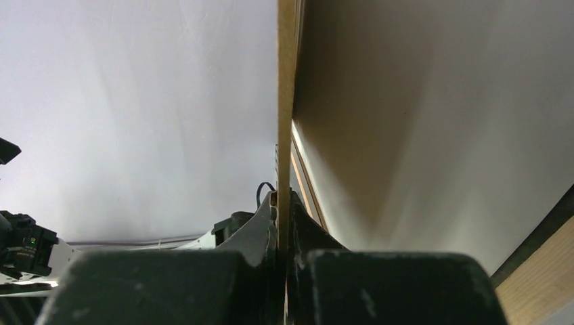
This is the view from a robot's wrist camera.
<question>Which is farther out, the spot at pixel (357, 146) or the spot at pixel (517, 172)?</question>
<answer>the spot at pixel (357, 146)</answer>
